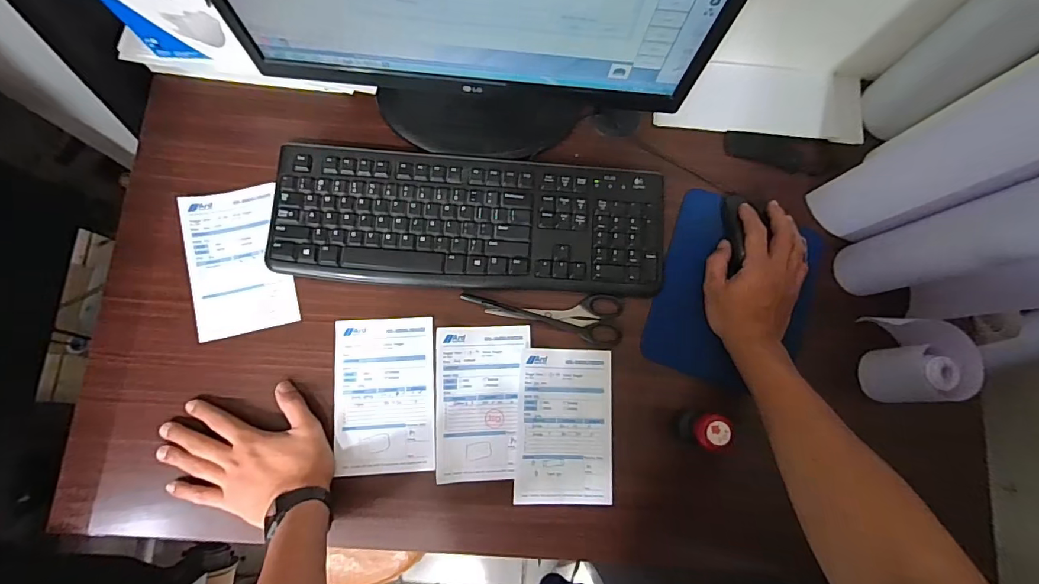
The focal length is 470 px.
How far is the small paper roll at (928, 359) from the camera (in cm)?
50.8
